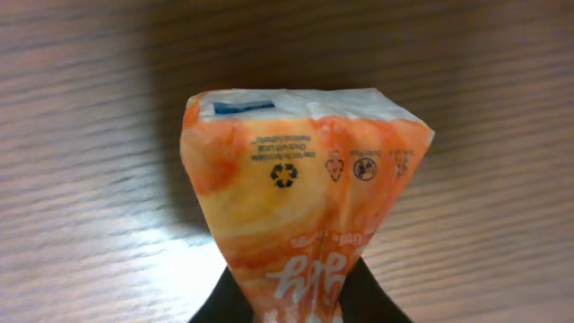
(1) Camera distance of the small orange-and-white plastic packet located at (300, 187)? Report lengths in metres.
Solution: The small orange-and-white plastic packet located at (300, 187) sits about 0.061 metres away.
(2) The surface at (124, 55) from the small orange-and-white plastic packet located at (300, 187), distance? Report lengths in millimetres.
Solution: Roughly 58 millimetres in a straight line.
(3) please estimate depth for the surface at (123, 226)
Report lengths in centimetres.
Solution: It's 9.3 centimetres away.
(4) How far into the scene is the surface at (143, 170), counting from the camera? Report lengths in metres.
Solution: The camera is 0.087 metres from the surface at (143, 170).
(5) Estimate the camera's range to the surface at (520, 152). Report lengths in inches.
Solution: Roughly 4.0 inches.
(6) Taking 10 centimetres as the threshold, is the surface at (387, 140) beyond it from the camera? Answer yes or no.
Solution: No.
